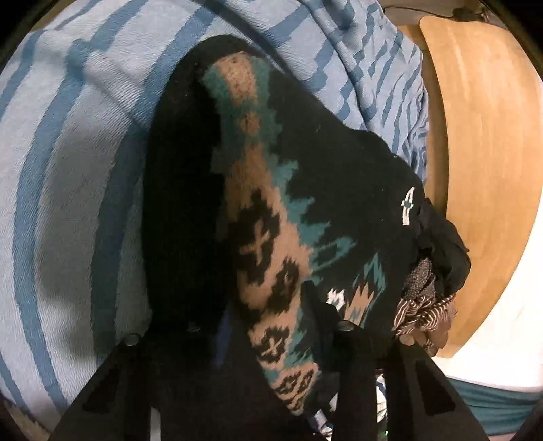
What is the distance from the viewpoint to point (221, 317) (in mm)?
86

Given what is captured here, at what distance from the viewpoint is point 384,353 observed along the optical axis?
0.061m

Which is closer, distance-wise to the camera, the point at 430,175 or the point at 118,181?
the point at 118,181

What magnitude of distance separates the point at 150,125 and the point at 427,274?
61.3 cm

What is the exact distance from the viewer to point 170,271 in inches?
3.44

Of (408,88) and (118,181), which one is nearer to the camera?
(118,181)

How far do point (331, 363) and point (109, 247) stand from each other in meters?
0.103

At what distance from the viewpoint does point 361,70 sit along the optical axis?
5.84 inches

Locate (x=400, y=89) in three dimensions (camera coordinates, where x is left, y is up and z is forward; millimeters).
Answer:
(-202, 217, 213)

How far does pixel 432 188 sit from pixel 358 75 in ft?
1.551

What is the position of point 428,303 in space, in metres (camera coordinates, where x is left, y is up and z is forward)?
(-0.463, -0.209, 0.446)

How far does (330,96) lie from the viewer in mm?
139

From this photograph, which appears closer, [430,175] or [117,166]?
[117,166]

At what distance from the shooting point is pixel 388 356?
0.061 metres

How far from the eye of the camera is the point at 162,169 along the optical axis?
0.077 m

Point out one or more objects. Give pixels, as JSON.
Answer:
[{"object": "black knitted sweater", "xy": [339, 176]}, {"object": "honey-coloured wooden board", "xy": [485, 152]}]

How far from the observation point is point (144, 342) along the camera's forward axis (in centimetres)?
6.7

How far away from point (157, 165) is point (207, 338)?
74 mm
